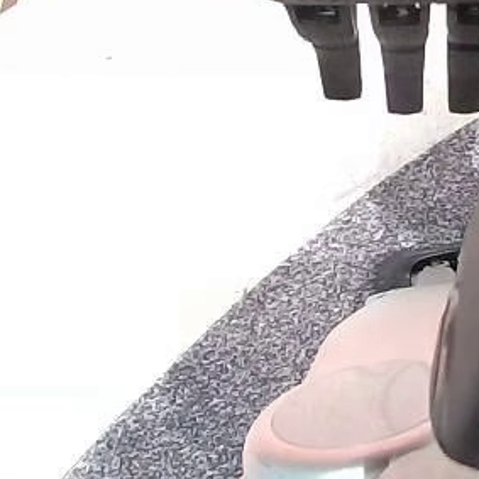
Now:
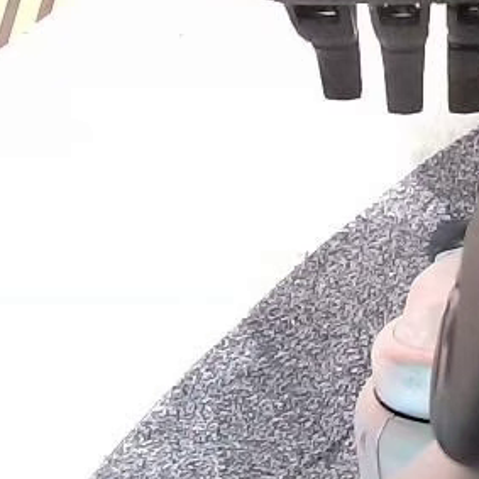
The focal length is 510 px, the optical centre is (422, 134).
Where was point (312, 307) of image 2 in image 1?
[250, 348]
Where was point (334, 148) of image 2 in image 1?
[275, 176]
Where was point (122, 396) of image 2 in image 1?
[41, 453]
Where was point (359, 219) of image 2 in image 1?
[302, 251]
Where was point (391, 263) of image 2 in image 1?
[336, 298]
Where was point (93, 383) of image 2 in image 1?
[9, 439]
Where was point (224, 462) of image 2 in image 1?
out of view
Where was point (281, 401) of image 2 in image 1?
[216, 453]
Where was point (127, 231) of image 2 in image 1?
[48, 270]
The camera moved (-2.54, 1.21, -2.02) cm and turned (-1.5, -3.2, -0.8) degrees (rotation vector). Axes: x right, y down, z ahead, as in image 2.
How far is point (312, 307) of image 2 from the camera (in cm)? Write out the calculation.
Match in image 1: (250, 348)
Lens distortion: small
Corrected for the turn = (250, 348) rotated by (1.5, 3.2, 0.8) degrees = (280, 327)
Shift in x = 280 - 312 = -32 px
Pixels from centre = 280 - 422 = -142 px
Depth = (focal length * move right - pixels from centre * move ahead) / shift = (510 * (-2.54) - (-142) * (-2.02)) / (-32) = (-1295.4 - 286.84) / (-32) = -1582.24 / (-32) = 49.4 cm
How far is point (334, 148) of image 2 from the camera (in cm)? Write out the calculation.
Match in image 1: (275, 176)
Lens distortion: small
Corrected for the turn = (275, 176) rotated by (1.5, 3.2, 0.8) degrees = (305, 160)
Shift in x = 305 - 334 = -29 px
Pixels from centre = 305 - 422 = -117 px
Depth = (focal length * move right - pixels from centre * move ahead) / shift = (510 * (-2.54) - (-117) * (-2.02)) / (-29) = (-1295.4 - 236.34) / (-29) = -1531.74 / (-29) = 52.8 cm
